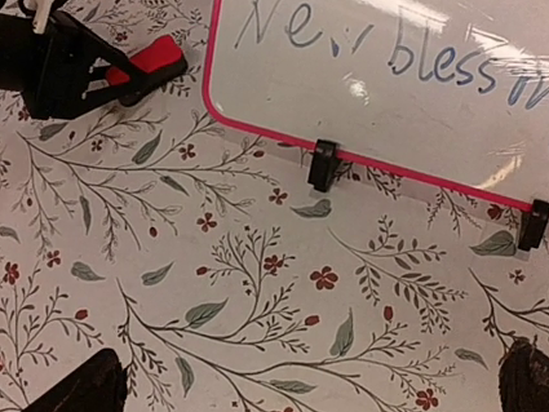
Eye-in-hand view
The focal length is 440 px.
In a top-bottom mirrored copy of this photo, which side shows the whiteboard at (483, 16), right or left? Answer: Right.
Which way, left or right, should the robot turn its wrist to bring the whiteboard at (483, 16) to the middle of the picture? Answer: Right.
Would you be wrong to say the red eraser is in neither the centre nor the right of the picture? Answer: No.
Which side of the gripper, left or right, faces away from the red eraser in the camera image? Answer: Right.
